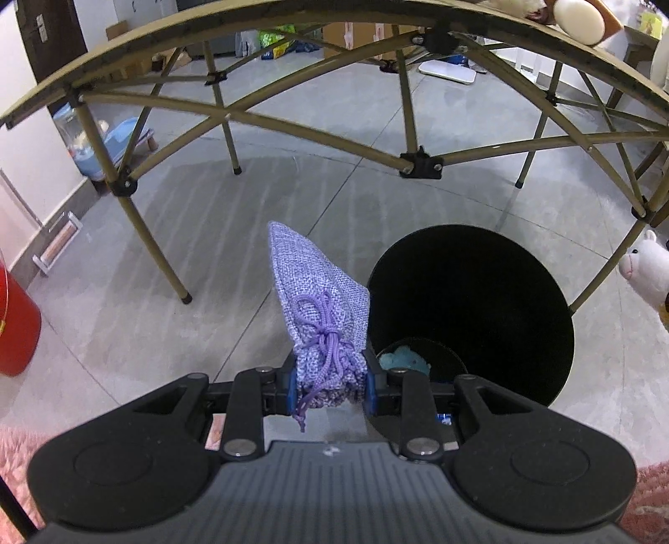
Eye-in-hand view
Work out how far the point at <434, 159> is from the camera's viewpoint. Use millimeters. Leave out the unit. 311
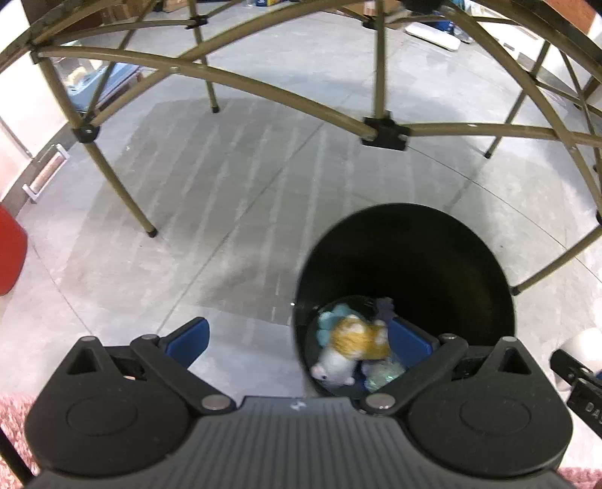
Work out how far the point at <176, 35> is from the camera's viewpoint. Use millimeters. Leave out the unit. 1091
